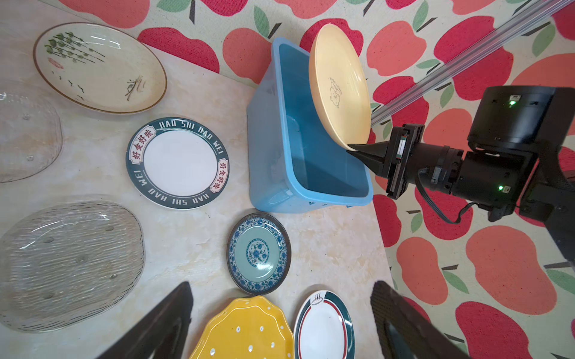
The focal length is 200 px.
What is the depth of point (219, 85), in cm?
52.4
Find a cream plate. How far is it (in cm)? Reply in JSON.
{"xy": [99, 66], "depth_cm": 37.4}
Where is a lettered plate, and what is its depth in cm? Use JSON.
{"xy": [177, 163], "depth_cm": 39.7}
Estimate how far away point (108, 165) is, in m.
0.338
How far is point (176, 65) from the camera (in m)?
0.474
